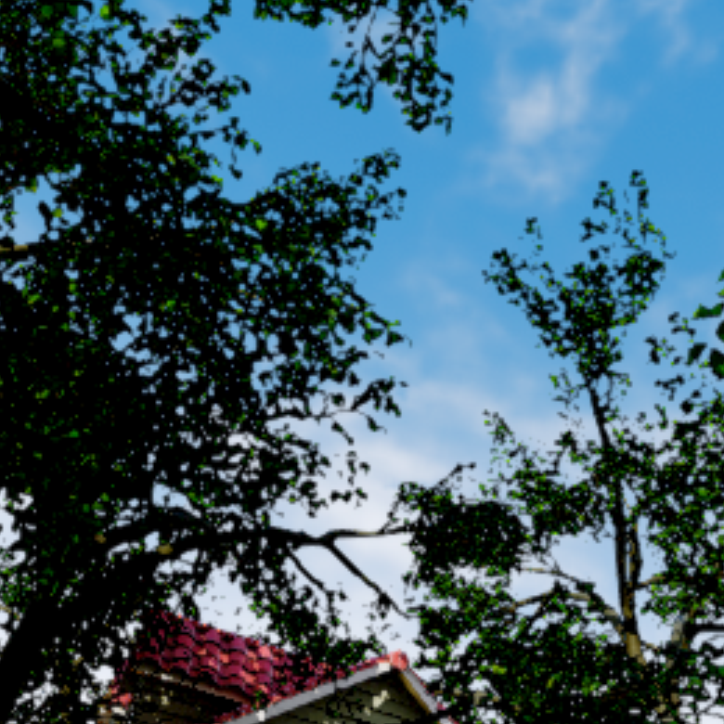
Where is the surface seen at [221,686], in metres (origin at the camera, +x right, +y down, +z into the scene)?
(-2.40, 5.50, 14.71)

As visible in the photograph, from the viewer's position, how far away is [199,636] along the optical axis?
52.3 feet

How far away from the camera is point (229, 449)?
885cm

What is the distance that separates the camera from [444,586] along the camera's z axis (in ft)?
178

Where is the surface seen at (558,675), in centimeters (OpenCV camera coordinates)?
(164, 266, 746)

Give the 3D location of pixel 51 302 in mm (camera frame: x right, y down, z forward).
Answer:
(-2588, -477, 7318)

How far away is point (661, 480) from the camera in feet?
75.9

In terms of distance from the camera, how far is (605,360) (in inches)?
1328

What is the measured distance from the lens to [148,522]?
1242 centimetres

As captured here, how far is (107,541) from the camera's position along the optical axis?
11554 millimetres

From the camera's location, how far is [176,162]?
9627 millimetres

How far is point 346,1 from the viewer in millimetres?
22627
